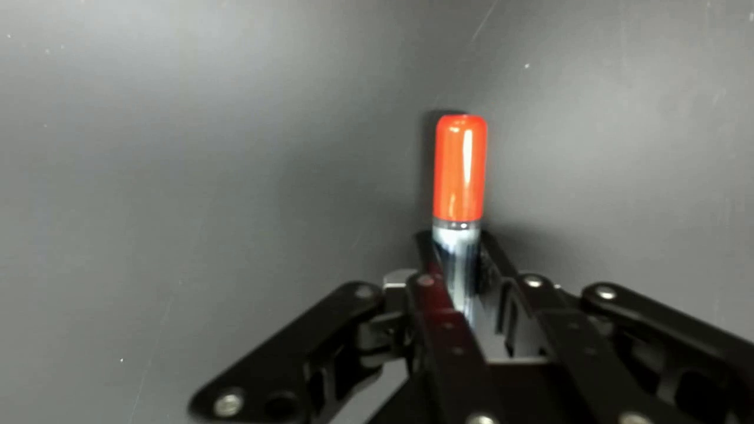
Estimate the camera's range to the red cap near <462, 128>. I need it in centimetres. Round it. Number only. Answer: 15
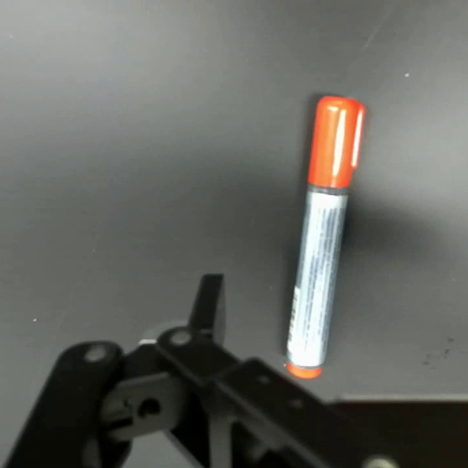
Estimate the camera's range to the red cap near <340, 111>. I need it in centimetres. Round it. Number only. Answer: 19
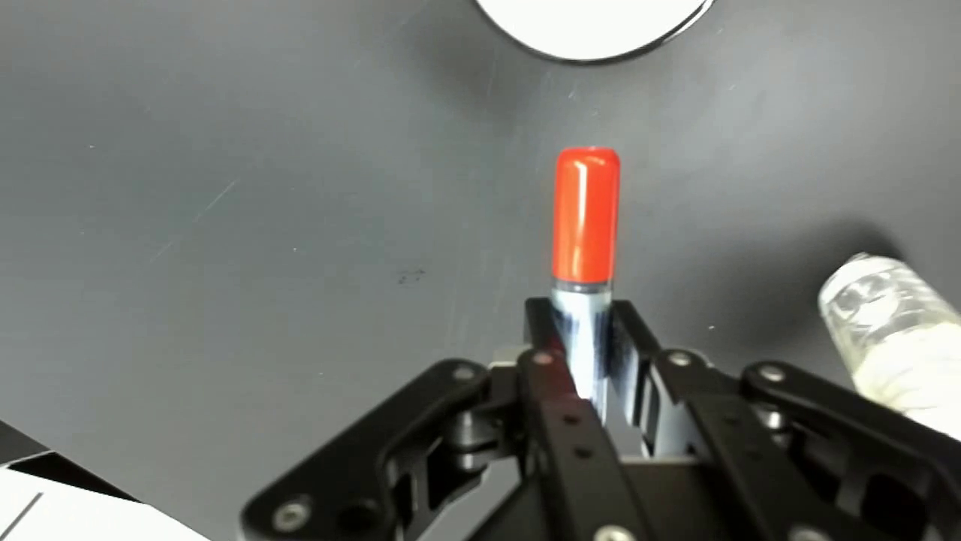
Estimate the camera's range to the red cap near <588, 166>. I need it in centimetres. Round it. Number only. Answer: 15
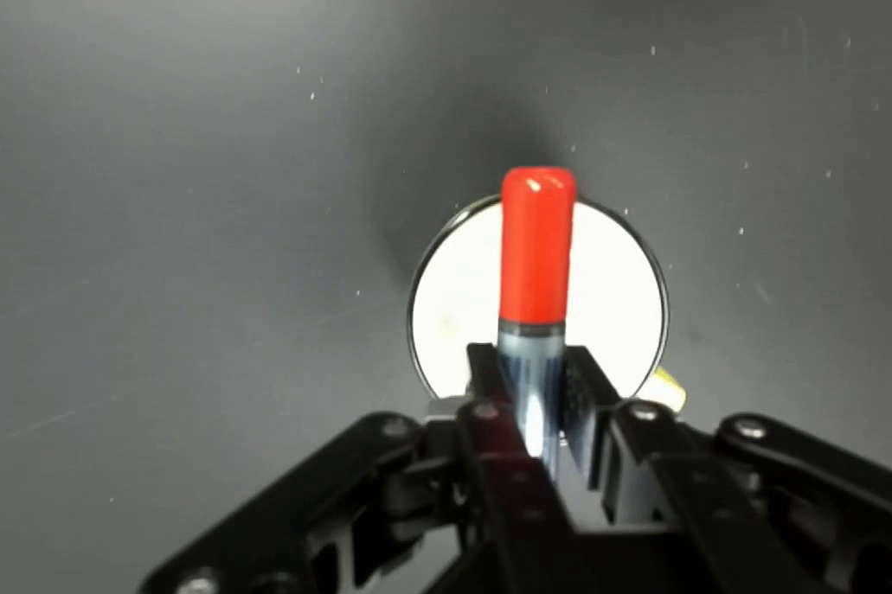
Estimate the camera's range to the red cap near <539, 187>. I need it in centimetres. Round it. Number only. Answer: 15
